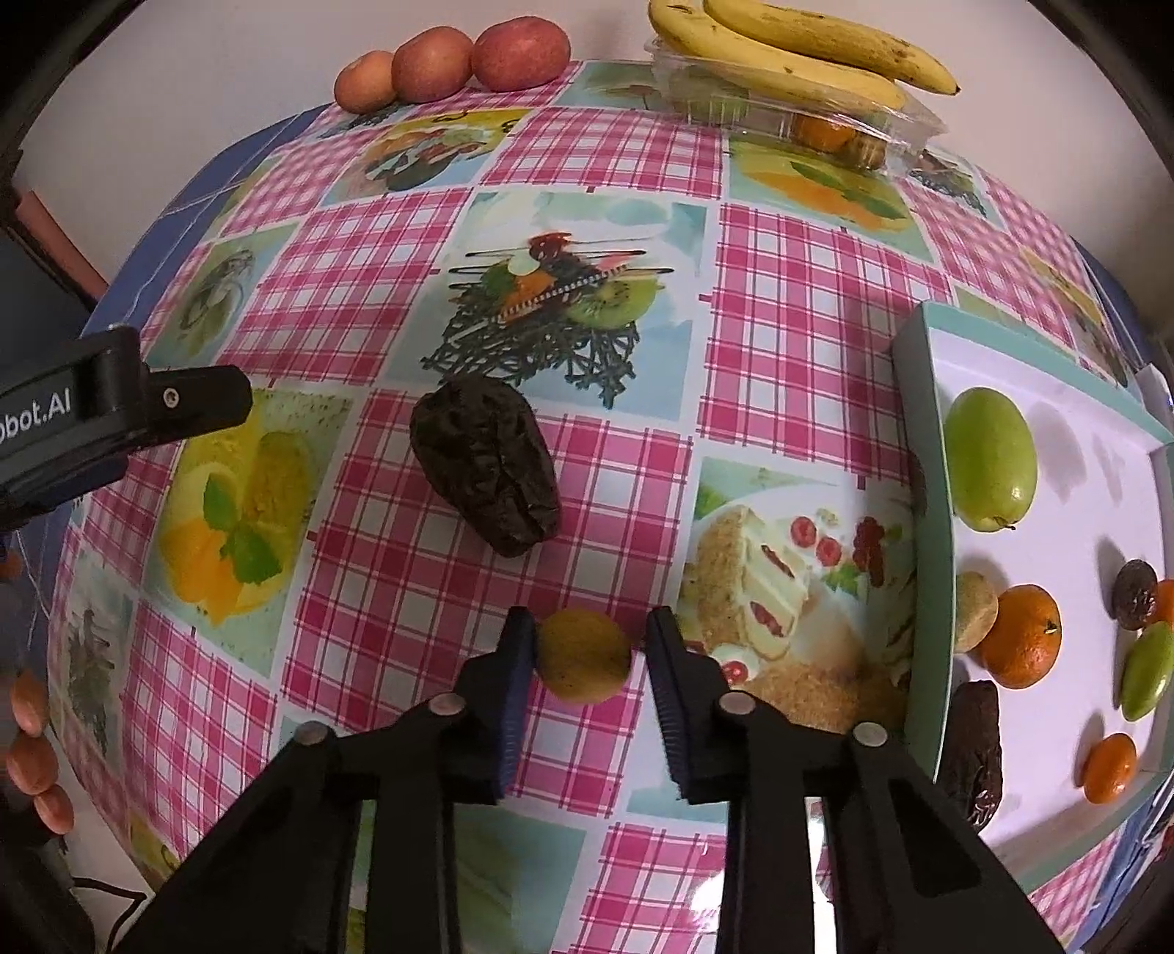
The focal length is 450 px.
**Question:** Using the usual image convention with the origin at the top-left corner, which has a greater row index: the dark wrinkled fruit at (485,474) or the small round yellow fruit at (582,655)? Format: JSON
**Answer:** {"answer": "the small round yellow fruit"}

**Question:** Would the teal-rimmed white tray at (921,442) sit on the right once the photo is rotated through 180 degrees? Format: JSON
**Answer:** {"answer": "no"}

